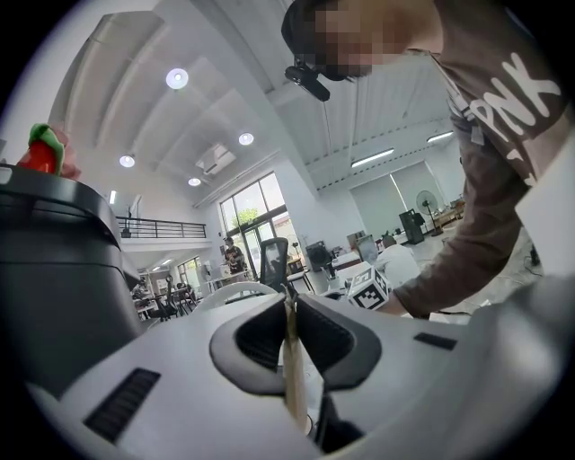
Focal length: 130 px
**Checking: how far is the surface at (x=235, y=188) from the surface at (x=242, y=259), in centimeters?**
Close to 380.4cm.

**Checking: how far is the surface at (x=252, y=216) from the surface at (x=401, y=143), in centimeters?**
Close to 577.9cm.

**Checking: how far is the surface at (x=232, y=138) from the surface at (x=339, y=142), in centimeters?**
Close to 386.8cm.

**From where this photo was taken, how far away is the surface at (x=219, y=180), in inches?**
About 219.6in.

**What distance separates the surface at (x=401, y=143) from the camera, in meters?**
That's 2.773m.

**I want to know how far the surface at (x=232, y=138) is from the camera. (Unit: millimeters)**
4226mm, roughly.

